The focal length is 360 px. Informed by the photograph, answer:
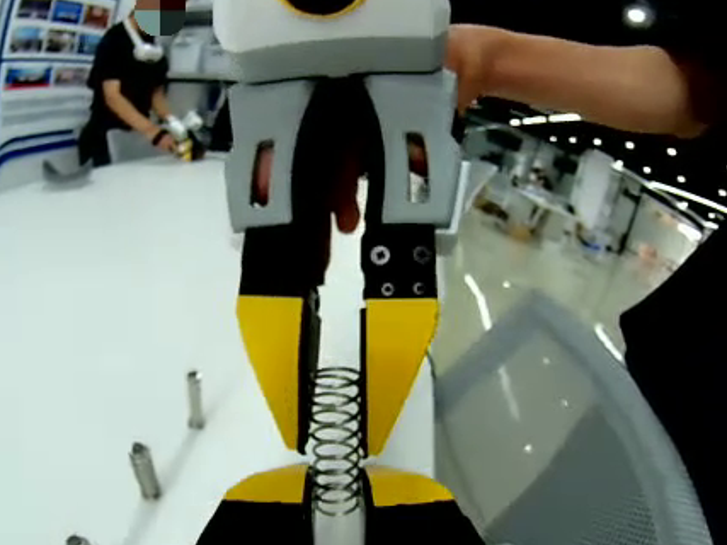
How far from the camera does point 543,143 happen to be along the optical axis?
5.325 metres

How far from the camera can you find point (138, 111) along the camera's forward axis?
46.48 inches

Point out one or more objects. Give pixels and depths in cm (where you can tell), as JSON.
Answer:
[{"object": "pins", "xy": [143, 470], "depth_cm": 17.4}, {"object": "spring", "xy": [336, 435]}]

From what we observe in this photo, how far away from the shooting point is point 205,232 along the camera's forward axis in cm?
67.0

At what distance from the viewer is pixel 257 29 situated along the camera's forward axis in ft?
0.296

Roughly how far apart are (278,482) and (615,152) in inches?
255.19

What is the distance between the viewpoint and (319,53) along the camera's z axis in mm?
103

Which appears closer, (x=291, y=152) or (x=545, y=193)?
(x=291, y=152)

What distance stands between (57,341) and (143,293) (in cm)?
14.8

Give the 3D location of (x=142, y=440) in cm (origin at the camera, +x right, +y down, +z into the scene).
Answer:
(-17.7, 13.5, 22.9)

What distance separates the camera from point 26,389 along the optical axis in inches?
8.42

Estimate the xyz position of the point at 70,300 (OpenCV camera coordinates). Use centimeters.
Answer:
(-37.7, 3.0, 35.4)

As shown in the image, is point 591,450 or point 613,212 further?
point 613,212

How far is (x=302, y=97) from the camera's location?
0.115 meters

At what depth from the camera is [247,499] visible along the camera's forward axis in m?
0.072

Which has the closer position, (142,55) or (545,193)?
(142,55)

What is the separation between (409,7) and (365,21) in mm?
14

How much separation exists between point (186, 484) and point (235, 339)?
0.646ft
